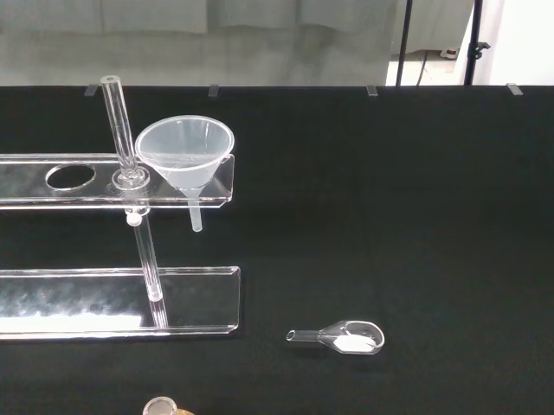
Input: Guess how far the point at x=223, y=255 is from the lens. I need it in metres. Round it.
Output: 0.69
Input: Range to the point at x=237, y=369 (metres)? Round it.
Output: 0.56
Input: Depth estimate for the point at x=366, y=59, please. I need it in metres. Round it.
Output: 1.39
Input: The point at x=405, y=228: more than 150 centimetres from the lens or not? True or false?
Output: False.
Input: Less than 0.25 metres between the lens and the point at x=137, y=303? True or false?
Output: False.
